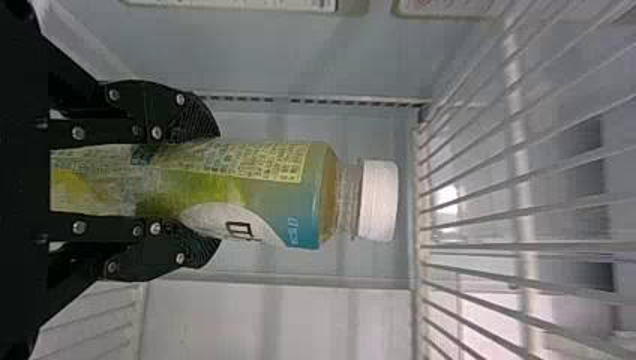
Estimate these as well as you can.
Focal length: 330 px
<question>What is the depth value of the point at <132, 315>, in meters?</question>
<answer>about 0.313 meters</answer>
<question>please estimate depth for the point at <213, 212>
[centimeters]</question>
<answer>about 14.1 centimeters</answer>
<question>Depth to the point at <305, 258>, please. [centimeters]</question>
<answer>about 34.2 centimeters</answer>
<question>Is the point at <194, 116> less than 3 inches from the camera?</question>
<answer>no</answer>
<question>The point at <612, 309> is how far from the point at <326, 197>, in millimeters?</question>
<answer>about 354 millimeters</answer>
